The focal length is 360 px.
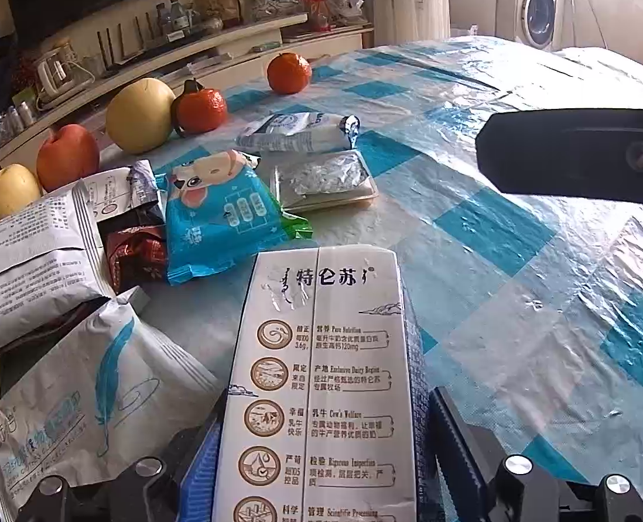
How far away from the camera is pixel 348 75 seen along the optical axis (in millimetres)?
426

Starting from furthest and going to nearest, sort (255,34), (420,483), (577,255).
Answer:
(255,34) > (577,255) > (420,483)

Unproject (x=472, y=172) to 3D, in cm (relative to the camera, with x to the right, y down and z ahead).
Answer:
(10.3, -6.3, 23.0)

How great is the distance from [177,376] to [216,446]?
50 mm

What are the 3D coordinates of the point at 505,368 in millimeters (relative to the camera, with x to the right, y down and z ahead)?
(75, 42, 128)

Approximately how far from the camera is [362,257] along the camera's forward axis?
0.134m

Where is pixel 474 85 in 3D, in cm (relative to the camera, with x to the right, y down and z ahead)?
(17.8, -21.7, 37.1)

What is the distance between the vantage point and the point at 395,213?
0.206 meters

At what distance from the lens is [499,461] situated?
2.74 inches

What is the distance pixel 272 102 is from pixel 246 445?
1.223 feet

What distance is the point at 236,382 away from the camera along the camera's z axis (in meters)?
0.101

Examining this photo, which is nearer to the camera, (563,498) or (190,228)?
(563,498)

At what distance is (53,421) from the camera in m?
0.118

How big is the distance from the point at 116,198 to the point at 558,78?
59.2 centimetres

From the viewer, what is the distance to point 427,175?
0.232 m

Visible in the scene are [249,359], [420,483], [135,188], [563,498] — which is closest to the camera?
[563,498]

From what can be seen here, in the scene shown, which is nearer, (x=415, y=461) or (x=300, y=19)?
(x=415, y=461)

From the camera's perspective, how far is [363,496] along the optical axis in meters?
0.075

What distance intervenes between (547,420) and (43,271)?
0.247 meters

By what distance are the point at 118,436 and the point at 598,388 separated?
0.647 ft

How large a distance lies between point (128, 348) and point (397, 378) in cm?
11.0

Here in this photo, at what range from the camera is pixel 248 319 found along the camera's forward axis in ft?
0.388

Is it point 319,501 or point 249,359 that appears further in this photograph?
point 249,359
